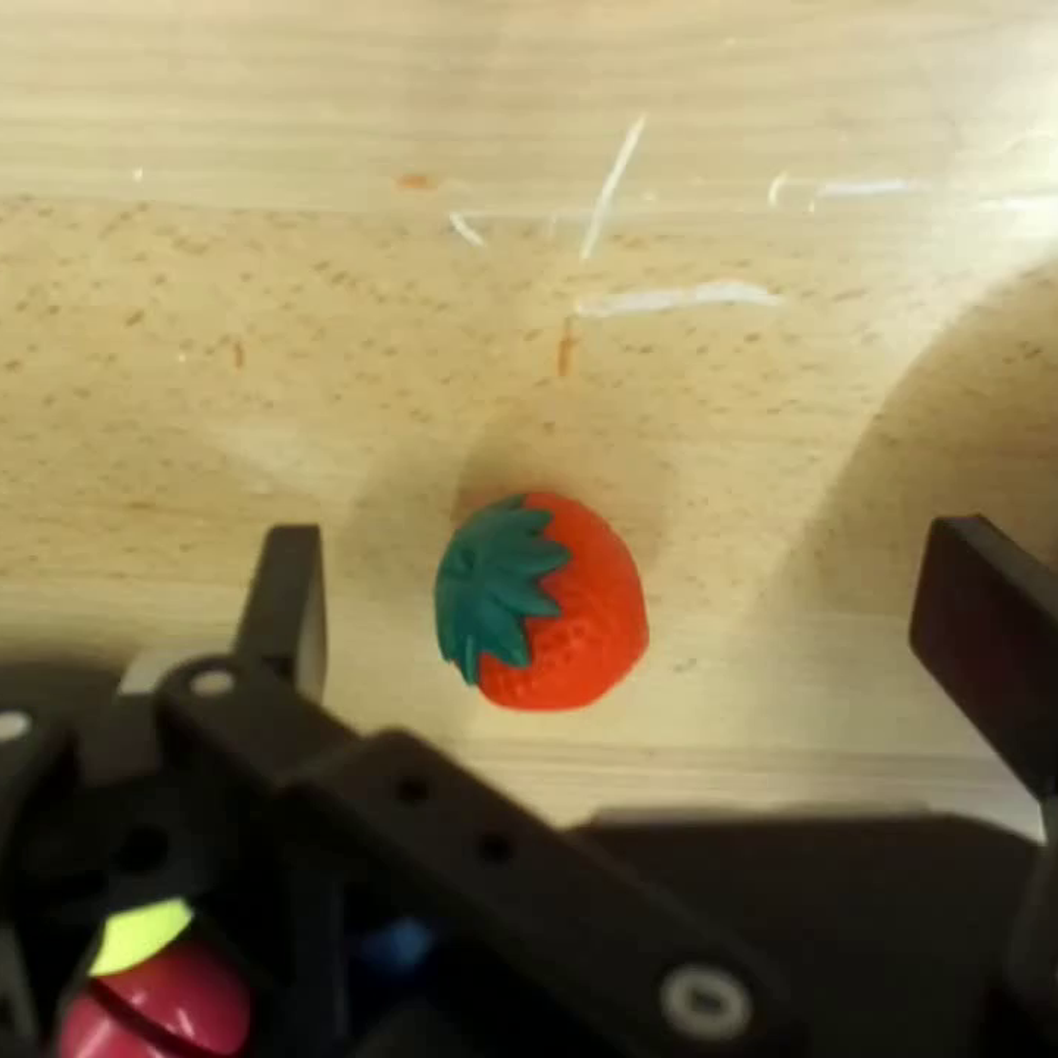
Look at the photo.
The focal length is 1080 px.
### Estimate the strawberry's real width, not how big it looks in the image. Round it. Write numbers in words.
four centimetres

